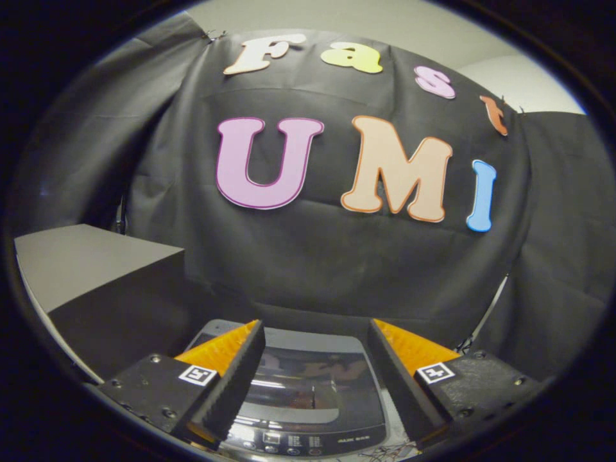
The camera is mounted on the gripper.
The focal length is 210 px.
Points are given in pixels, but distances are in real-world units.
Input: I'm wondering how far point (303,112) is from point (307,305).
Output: Around 0.436 metres.
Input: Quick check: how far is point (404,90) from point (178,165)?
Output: Around 0.536 metres.
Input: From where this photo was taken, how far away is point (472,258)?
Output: Around 0.389 metres.
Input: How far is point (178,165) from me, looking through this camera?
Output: Around 0.390 metres.
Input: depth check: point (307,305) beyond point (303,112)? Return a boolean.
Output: True
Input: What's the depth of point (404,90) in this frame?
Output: Around 0.323 metres.
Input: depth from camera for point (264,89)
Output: Around 0.337 metres.
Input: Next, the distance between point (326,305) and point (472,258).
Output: Around 0.371 metres.
